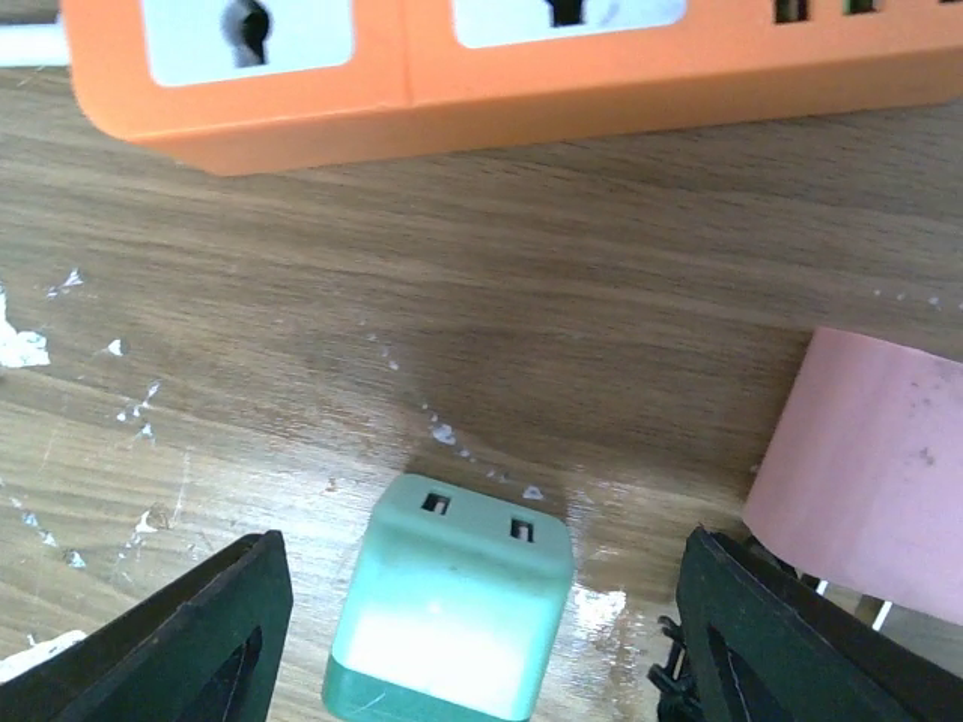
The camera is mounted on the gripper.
Query: Does nudging the teal power strip at x=462, y=572 on its left side, as the camera sees it, move it farther or closer, relative to the orange power strip at x=249, y=86? Return JSON.
Result: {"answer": "farther"}
Query: If the arm slides the teal power strip at x=462, y=572 to the right in the image, does that move it away from or toward the orange power strip at x=249, y=86? Return JSON.
Result: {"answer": "away from"}
Query: Looking from the bottom of the picture upward, is the orange power strip at x=249, y=86 seen later than the teal power strip at x=462, y=572? Return JSON.
Result: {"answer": "yes"}
